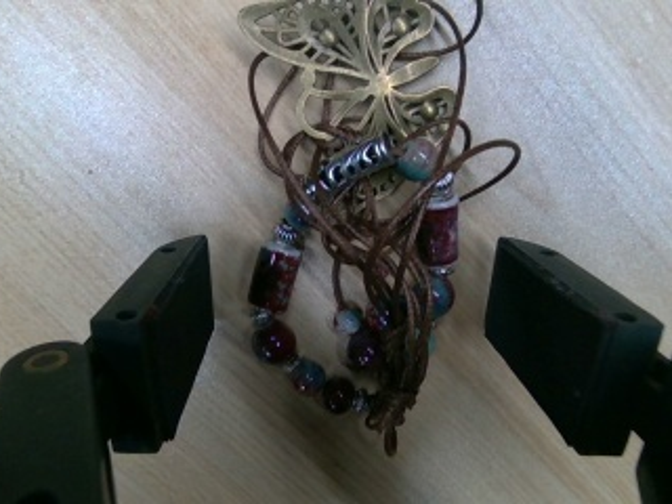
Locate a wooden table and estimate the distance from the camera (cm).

<26, 158>, 10 cm

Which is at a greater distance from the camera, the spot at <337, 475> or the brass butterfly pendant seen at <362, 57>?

The spot at <337, 475>

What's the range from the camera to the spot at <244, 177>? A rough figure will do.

Approx. 10 cm

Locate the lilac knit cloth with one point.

No lilac knit cloth in this image

